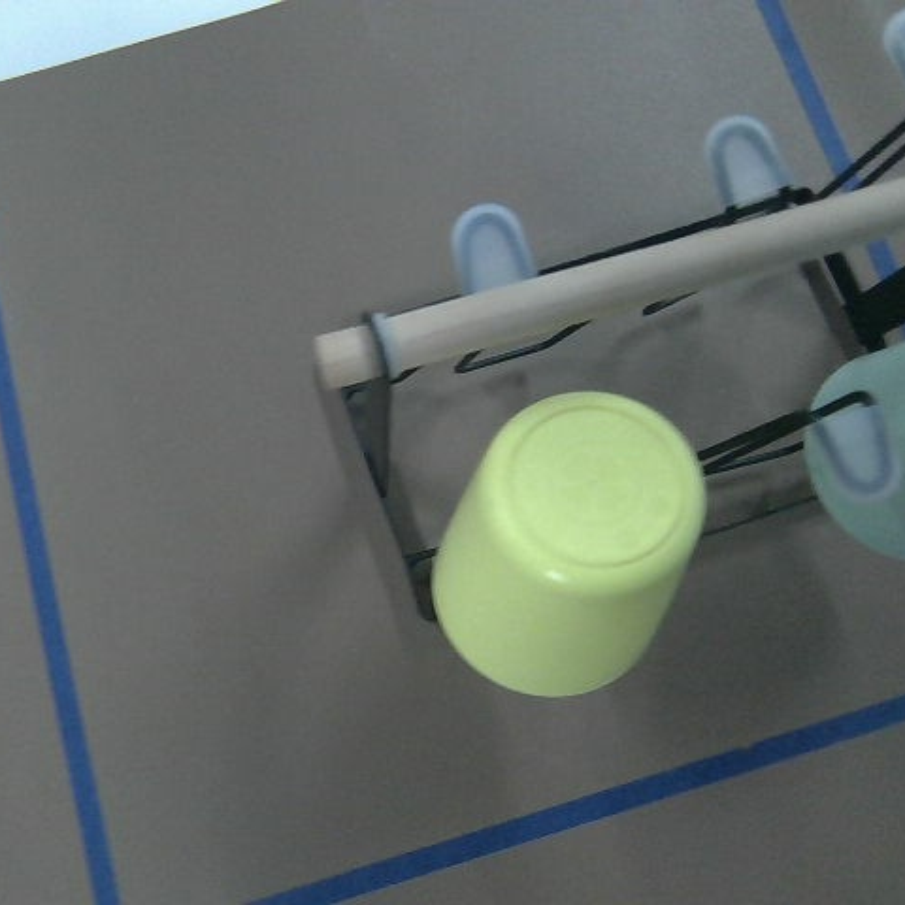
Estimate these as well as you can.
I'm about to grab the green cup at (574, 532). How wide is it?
0.059 m
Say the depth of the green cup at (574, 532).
0.217 m
